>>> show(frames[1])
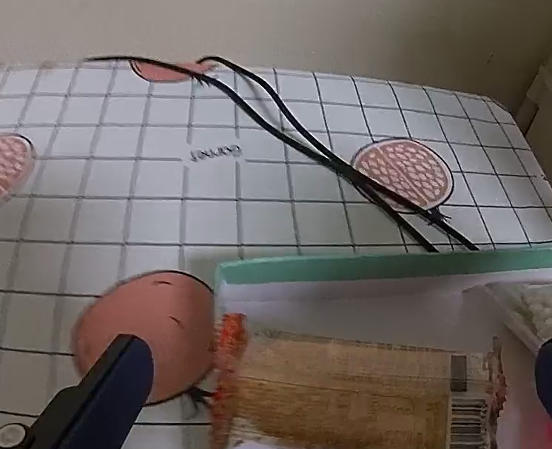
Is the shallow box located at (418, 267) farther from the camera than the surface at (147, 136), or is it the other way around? the surface at (147, 136)
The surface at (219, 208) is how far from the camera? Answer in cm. 24.0 centimetres
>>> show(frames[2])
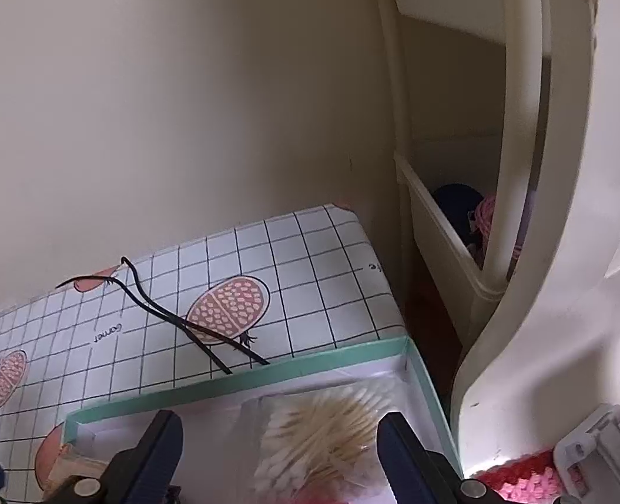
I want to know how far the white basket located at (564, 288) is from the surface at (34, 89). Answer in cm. 44.1 centimetres
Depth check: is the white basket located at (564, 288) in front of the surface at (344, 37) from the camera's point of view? yep
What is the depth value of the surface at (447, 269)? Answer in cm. 30.5 centimetres
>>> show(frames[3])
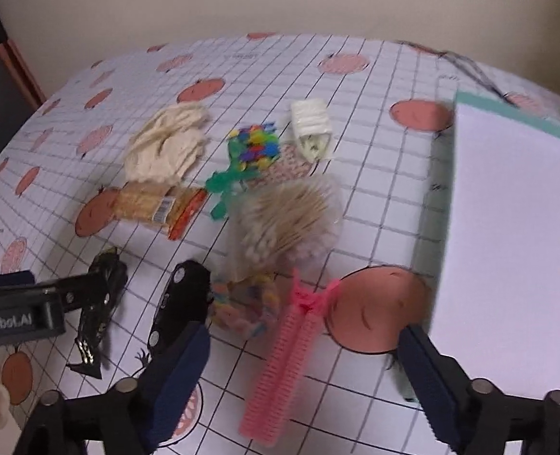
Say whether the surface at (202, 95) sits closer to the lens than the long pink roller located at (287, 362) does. nope
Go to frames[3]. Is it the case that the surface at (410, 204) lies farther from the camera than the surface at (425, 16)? nope
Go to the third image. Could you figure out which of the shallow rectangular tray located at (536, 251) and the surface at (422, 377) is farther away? the shallow rectangular tray located at (536, 251)
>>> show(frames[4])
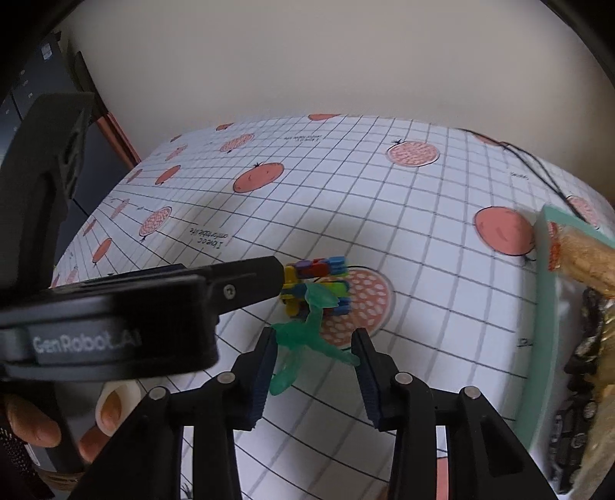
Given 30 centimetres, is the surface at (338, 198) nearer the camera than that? yep
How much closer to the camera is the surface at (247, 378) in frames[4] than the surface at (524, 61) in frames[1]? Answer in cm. 31.2 centimetres
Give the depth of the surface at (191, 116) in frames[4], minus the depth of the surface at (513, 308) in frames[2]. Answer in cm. 53.4 centimetres
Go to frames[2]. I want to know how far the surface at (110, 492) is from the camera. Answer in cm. 5.8 centimetres
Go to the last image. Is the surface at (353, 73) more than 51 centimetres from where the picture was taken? nope
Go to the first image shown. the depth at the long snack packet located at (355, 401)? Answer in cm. 12.8 centimetres
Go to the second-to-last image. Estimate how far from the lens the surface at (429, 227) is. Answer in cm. 20.4 centimetres
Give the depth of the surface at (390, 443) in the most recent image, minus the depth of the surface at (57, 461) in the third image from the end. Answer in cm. -4.1 centimetres
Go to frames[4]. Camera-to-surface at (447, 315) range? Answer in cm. 13.9 centimetres
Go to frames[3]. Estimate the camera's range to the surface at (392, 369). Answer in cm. 15.6 centimetres
